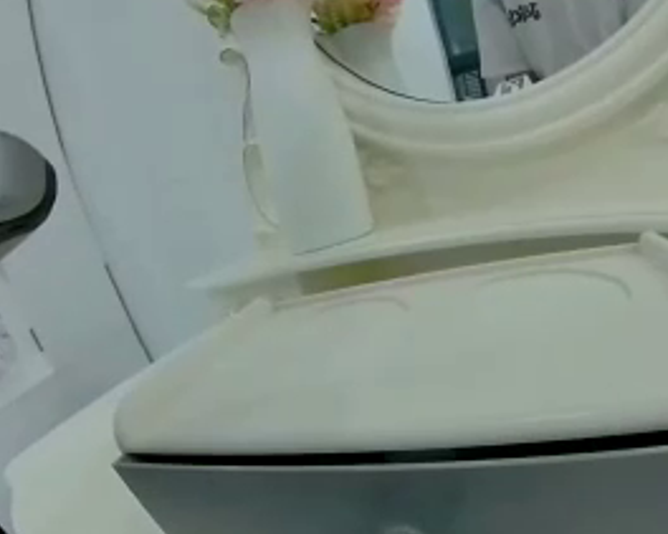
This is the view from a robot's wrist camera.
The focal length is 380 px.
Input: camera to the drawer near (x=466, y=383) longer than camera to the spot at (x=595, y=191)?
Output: Nope
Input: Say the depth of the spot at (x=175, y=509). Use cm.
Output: Approximately 13.4 cm
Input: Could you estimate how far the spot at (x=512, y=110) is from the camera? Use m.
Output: Approximately 0.306 m
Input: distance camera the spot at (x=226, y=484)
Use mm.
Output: Approximately 122 mm
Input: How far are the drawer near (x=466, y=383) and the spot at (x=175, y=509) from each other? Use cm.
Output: Approximately 12.8 cm
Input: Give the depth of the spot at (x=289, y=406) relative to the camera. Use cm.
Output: Approximately 12.9 cm
